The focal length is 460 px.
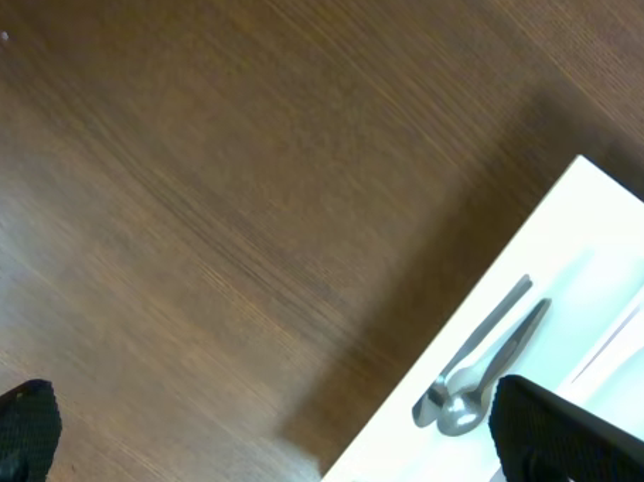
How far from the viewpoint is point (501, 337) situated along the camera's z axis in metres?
0.368

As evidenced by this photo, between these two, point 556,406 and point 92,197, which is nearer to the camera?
point 556,406

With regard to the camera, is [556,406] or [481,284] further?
[481,284]

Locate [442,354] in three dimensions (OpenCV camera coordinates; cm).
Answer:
(8.1, 7.7, 32.1)

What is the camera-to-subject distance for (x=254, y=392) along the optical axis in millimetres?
364

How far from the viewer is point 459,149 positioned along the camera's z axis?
351 millimetres

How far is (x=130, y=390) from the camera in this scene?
0.357 metres

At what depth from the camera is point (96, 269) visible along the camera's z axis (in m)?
0.342

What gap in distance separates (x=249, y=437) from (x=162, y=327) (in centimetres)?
11.5

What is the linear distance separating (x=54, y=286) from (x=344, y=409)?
9.84 inches

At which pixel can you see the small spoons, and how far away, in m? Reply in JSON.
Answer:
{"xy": [464, 410], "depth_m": 0.368}

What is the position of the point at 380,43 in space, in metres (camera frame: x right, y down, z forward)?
(0.041, -0.143, 0.336)

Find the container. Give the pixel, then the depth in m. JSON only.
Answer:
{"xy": [598, 218], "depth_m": 0.318}

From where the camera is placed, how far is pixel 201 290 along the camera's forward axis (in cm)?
35.0

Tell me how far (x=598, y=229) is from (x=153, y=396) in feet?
1.153

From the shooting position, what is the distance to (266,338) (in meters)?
0.359

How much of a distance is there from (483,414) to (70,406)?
0.329 m

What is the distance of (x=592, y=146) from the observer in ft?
1.176

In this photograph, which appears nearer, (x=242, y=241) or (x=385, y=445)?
(x=242, y=241)
